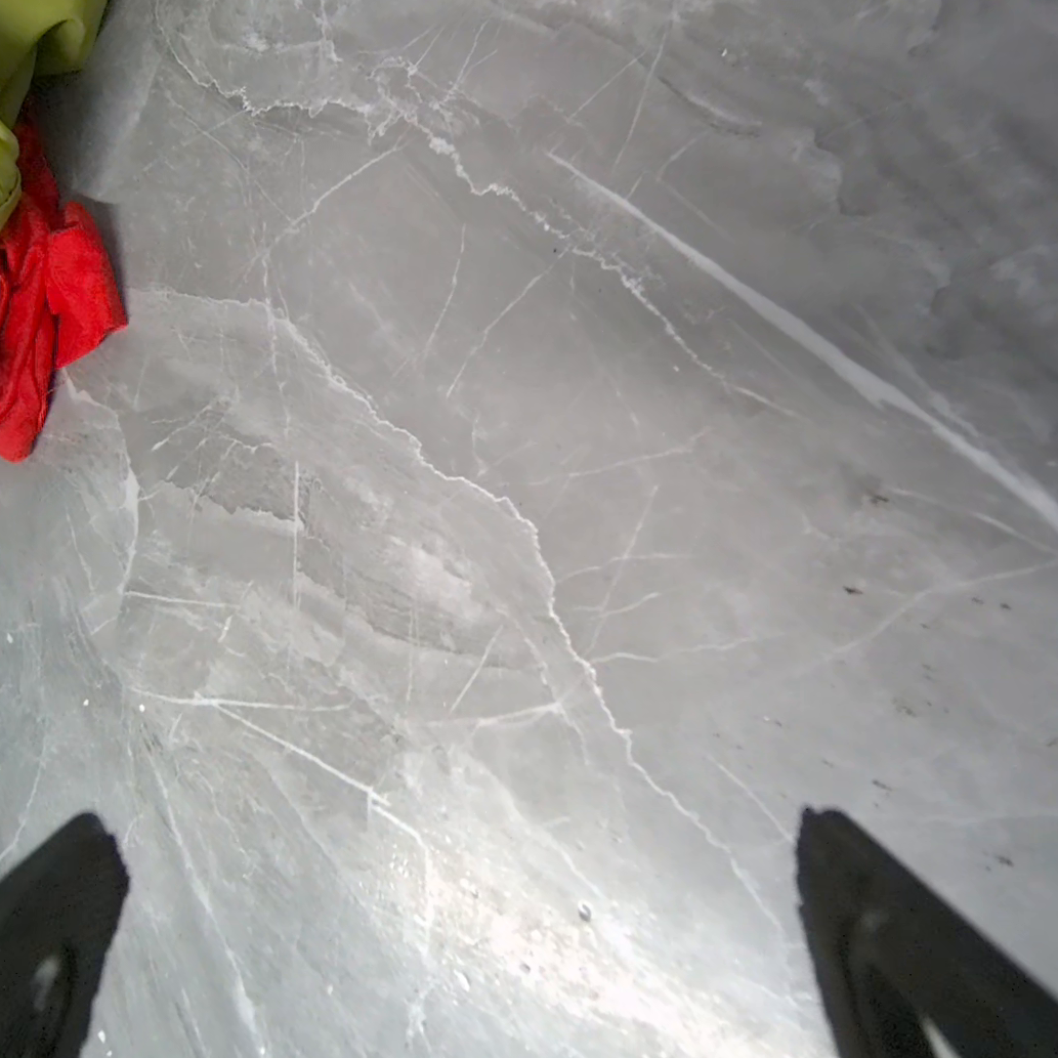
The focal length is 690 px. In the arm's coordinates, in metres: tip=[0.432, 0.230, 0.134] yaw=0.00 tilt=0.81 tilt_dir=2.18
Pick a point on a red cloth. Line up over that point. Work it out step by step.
Red cloth: at (35, 328)
Going straight down, the gripper lands at: (656, 707)
Error right in the image ≈ -0.279 m
Error up in the image ≈ 0.146 m
Image right, in the arm's axes = (cos(yaw), sin(yaw)) = (cos(0.00), sin(0.00)) = (1.000, 0.000)
Image up, in the arm's axes = (-sin(yaw), cos(yaw)) = (0.000, 1.000)
Move = error right * image right + error up * image up = -0.279 * (1.000, 0.000) + 0.146 * (0.000, 1.000) = (-0.279, 0.146) m
Goal = tip + move = (0.432, 0.230) + (-0.279, 0.146) = (0.153, 0.376) m
Length of the move = sqrt((-0.279)^2 + 0.146^2) = 0.315 m
Lined up already (within 0.02 m)? 0.315 >= 0.02, so no
